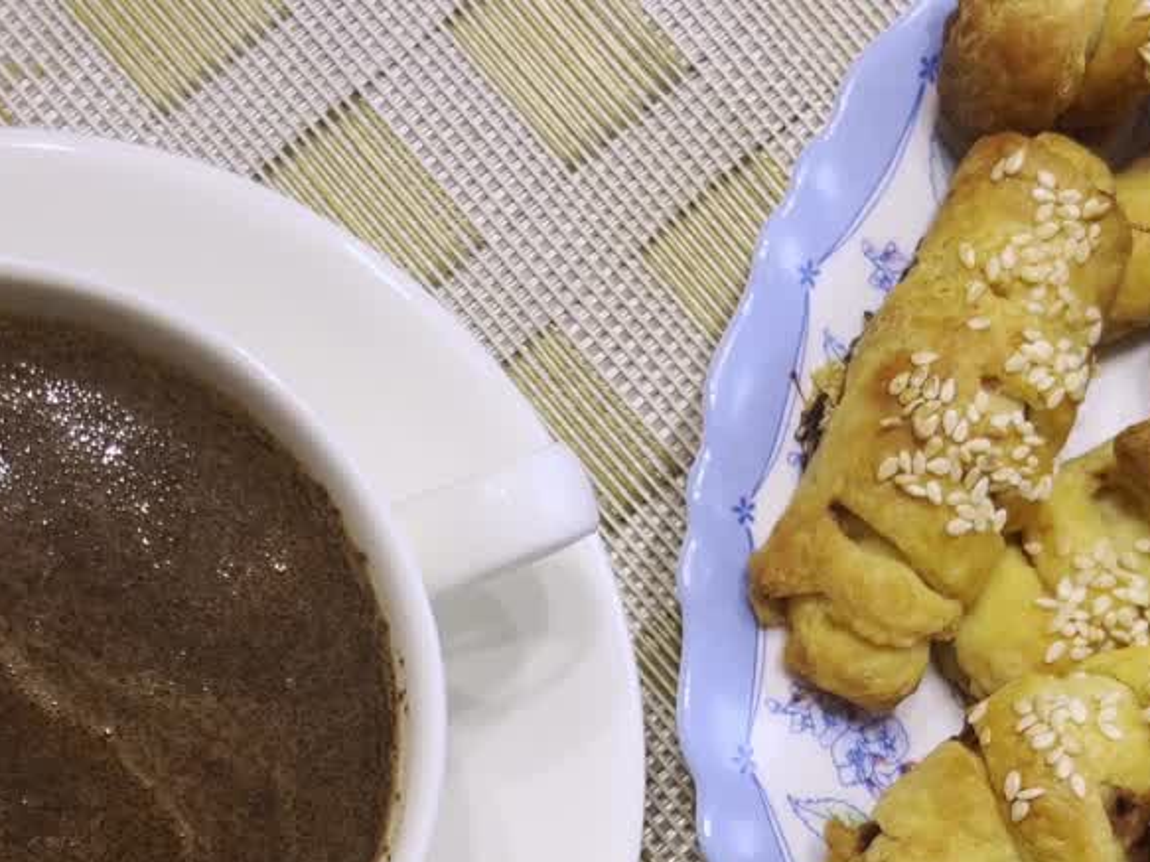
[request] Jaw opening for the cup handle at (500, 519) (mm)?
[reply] 10
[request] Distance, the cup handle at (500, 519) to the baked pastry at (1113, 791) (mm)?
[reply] 87
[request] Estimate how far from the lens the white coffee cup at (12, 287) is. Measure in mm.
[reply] 304
